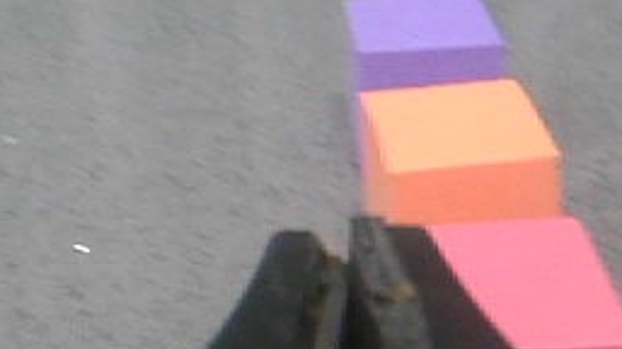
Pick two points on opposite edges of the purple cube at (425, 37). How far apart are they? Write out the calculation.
True size ≈ 6.0 cm
Opposite edges: (354, 44), (497, 31)
Size in the image = √((497 - 354)² + (44 - 31)²) = 144 px
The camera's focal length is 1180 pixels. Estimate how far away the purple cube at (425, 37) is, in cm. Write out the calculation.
Depth = focal length · true size / size in the image = 1180 · 6.0 / 144 = 49.2 cm
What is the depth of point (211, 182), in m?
0.510
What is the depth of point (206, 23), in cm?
67.0
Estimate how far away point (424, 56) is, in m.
0.489
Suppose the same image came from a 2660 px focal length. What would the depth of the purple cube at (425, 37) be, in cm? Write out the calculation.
Depth = focal length · true size / size in the image = 2660 · 6.0 / 144 = 110.8 cm
